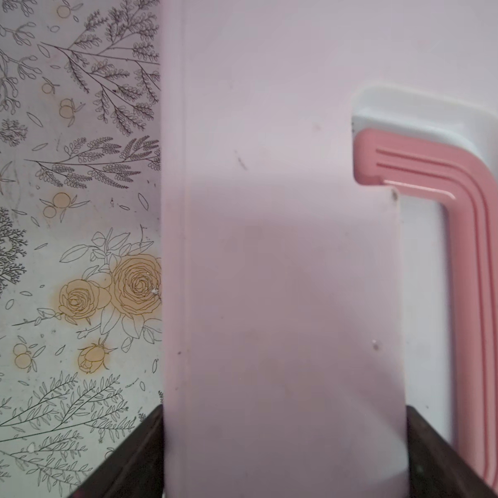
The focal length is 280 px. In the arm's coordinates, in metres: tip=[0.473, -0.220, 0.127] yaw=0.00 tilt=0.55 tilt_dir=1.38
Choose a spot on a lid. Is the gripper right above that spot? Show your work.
Lid: pixel (279, 215)
Where the gripper would land: (265, 345)
Error right in the image ≈ -0.002 m
Error up in the image ≈ 0.063 m
Image right, in the arm's axes = (cos(yaw), sin(yaw)) = (cos(0.00), sin(0.00)) = (1.000, 0.000)
Image up, in the arm's axes = (-sin(yaw), cos(yaw)) = (0.000, 1.000)
Move = error right * image right + error up * image up = -0.002 * (1.000, 0.000) + 0.063 * (0.000, 1.000) = (-0.002, 0.063) m
Target = tip + move = (0.473, -0.220) + (-0.002, 0.063) = (0.471, -0.157) m
Length of the move = sqrt((-0.002)^2 + 0.063^2) = 0.063 m
Lined up (within 0.02 m)? 0.063 >= 0.02, so no
